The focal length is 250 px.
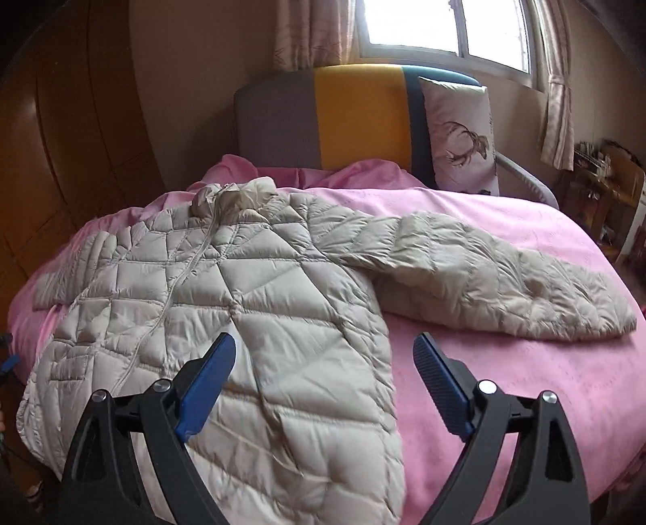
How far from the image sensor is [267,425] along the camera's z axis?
0.159 meters

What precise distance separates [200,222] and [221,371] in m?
0.380

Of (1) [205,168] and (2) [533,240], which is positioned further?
(1) [205,168]

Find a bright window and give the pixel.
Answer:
(444,24)

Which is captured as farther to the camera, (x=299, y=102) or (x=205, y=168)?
(x=205, y=168)

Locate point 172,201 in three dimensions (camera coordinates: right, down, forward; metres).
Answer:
(-0.441, -0.200, 0.613)

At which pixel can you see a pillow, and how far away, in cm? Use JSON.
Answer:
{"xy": [460, 133], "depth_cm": 75.1}

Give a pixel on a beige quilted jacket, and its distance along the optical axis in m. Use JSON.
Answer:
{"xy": [226, 299], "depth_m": 0.256}

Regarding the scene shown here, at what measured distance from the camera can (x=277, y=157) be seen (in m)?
1.023

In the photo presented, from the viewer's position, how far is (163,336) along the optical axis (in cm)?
22.5

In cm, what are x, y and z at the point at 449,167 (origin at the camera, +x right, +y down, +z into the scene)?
(49.5, -40.2, 82.8)

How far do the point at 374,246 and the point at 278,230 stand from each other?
14.2 cm

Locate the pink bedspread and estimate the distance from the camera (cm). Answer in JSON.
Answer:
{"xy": [504, 371], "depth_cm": 19.3}

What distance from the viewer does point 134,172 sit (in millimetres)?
1200

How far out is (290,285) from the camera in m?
0.263

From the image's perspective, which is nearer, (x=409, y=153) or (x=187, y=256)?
(x=187, y=256)

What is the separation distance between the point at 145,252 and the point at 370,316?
15.05 inches

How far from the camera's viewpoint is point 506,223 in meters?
0.375

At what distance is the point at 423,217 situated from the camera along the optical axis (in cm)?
30.8

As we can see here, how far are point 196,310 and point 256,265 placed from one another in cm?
8.8

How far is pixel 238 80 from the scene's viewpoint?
40.38 inches
